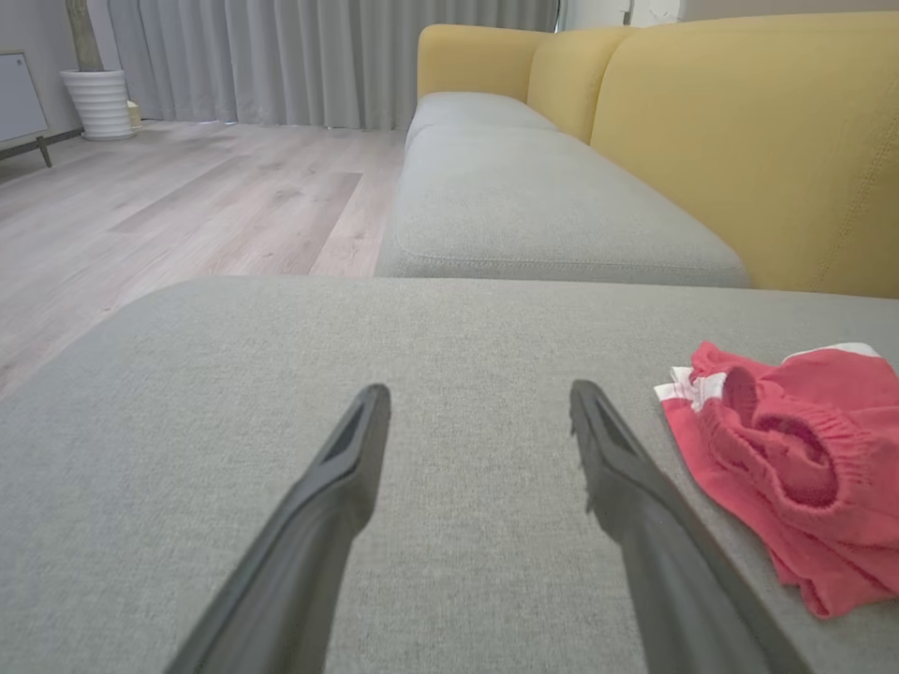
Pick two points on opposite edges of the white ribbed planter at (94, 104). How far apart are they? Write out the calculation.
Actual size ≈ 28.5 cm
Edges: (75, 108), (128, 98)
Size in pixels = sqrt((128 - 75)^2 + (108 - 98)^2) = 54 px
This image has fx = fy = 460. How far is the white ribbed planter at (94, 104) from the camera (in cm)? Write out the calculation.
Depth = focal length * actual size / size in pixels = 460 * 28.5 / 54 = 242.8 cm
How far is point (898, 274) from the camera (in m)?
0.61
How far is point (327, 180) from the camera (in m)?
2.16
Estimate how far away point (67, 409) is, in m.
0.29
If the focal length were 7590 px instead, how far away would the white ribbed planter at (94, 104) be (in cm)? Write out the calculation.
Depth = focal length * actual size / size in pixels = 7590 * 28.5 / 54 = 4005.8 cm
